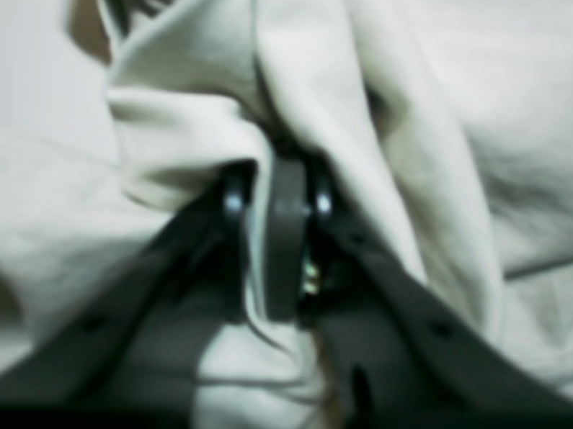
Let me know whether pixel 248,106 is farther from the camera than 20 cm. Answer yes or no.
No.
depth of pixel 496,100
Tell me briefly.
Its depth is about 12.2 cm.
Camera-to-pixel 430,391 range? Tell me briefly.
The depth is 5.8 cm.
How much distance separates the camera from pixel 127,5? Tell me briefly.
It's 11.4 cm away.
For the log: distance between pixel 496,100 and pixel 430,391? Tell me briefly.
9.8 cm
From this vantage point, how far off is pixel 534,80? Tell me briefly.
Close to 12.2 cm.
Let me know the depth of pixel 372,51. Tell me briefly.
About 11.4 cm from the camera.
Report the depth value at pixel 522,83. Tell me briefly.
Maybe 12.2 cm.
